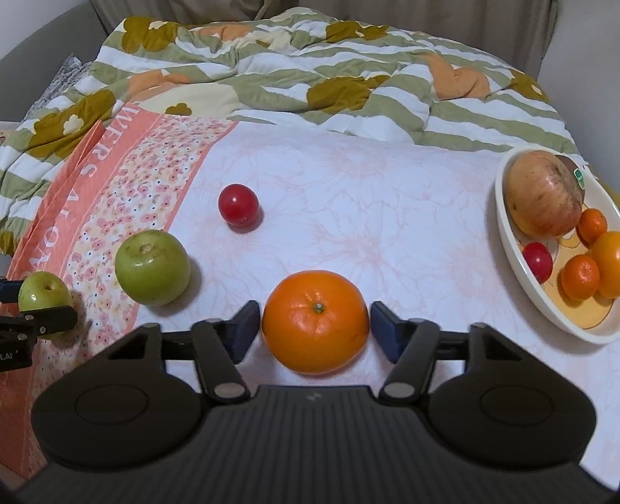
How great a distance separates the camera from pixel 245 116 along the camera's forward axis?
57.7 cm

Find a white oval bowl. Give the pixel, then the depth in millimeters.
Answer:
[515, 264], 164 millimeters

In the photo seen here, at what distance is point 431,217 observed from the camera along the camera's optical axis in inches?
8.43

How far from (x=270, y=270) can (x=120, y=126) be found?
0.294 meters

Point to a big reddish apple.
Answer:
(543,194)

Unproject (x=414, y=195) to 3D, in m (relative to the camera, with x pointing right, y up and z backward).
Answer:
(0.083, 0.035, -0.225)

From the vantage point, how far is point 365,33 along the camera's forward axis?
842 mm

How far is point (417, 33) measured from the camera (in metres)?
0.862

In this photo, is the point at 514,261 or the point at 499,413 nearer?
the point at 499,413

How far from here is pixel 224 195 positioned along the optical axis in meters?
0.201

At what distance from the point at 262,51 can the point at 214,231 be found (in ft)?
2.327

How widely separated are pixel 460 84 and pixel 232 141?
2.196 ft

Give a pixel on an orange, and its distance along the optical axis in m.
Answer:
(316, 322), 0.128 m

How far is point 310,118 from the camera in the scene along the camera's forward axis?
22.69 inches

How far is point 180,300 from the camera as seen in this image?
7.34 inches

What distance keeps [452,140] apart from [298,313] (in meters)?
0.568

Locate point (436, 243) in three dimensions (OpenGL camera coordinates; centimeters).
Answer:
(9.2, -0.4, -20.2)

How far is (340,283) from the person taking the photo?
142 mm

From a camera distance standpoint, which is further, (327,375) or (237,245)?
(237,245)

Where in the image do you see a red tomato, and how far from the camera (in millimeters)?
[237, 206], 199 millimeters

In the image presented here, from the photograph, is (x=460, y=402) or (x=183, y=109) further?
(x=183, y=109)
